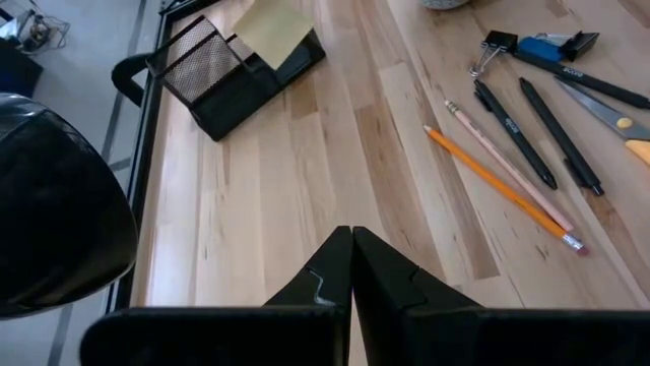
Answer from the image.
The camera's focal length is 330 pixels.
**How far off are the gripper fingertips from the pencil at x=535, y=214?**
Approximately 24.7 centimeters.

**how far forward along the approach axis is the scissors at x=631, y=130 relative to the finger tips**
Approximately 19.5 centimeters.

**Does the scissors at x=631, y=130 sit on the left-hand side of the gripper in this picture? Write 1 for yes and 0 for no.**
0

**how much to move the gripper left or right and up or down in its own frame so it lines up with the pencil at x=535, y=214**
17.2 centimeters to the right, 6.6 centimeters down.

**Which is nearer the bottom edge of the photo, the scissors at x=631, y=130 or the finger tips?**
The finger tips.

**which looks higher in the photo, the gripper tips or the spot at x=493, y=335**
The gripper tips.

